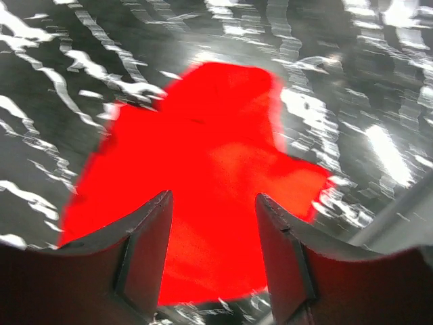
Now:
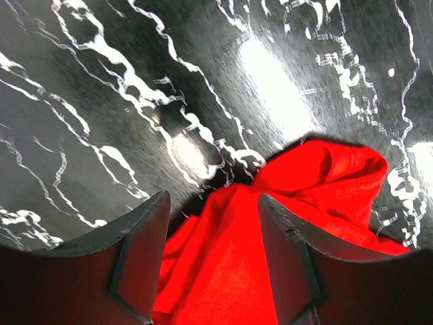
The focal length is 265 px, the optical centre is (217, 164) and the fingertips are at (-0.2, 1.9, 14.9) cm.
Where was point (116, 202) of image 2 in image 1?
[13, 155]
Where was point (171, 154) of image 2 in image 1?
[62, 96]
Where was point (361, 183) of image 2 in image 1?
[258, 103]
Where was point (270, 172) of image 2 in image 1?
[170, 103]
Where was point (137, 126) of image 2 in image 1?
[19, 70]
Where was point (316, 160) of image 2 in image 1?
[210, 84]
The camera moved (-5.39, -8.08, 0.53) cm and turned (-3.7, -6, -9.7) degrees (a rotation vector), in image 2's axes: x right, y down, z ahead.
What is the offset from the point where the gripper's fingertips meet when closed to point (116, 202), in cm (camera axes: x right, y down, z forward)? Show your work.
In image 1: (13, 155)
Lens distortion: small
Without the rotation = (13, 155) rotated by (3.7, 6, 9.7) degrees = (58, 109)
Parallax in y = 109 − 202 = -93 px
Pixels from centre = 109 − 164 = -55 px
Depth = (focal length × move down − pixels from centre × move ahead) ÷ parallax = (265 × (-8.08) − (-55) × 0.53) ÷ (-93) = (-2141.2 − (-29.15)) ÷ (-93) = -2112.05 ÷ (-93) = 22.7 cm
Right of the camera = (x − centre x) × depth ÷ focal length = (116 − 217) × 22.7 ÷ 265 = -8.7 cm
Down from the camera = (y − centre y) × depth ÷ focal length = (202 − 164) × 22.7 ÷ 265 = 3.3 cm
From the fingertips = (right, down, depth) − fingertips = (-8.7, 3.3, 22.7) − (-0.2, 1.9, 14.9) = (-8.5, 1.4, 7.8) cm
Between the fingers? no
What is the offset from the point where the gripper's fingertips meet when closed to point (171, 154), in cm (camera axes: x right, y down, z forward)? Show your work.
In image 1: (62, 96)
Lens distortion: small
Without the rotation = (62, 96) rotated by (3.7, 6, 9.7) degrees = (109, 59)
Parallax in y = 59 − 154 = -95 px
Pixels from centre = 59 − 164 = -105 px
Depth = (focal length × move down − pixels from centre × move ahead) ÷ parallax = (265 × (-8.08) − (-105) × 0.53) ÷ (-95) = (-2141.2 − (-55.65)) ÷ (-95) = -2085.55 ÷ (-95) = 22.0 cm
Right of the camera = (x − centre x) × depth ÷ focal length = (171 − 217) × 22.0 ÷ 265 = -3.8 cm
Down from the camera = (y − centre y) × depth ÷ focal length = (154 − 164) × 22.0 ÷ 265 = -0.8 cm
From the fingertips = (right, down, depth) − fingertips = (-3.8, -0.8, 22.0) − (-0.2, 1.9, 14.9) = (-3.6, -2.7, 7.1) cm
Between the fingers? no
